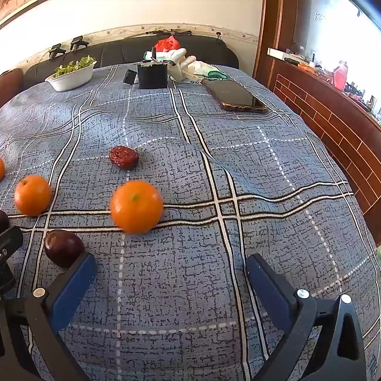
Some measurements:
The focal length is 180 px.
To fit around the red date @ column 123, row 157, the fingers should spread 0.8 inches.
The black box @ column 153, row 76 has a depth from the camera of 10.7 inches.
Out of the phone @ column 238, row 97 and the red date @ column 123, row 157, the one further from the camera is the phone.
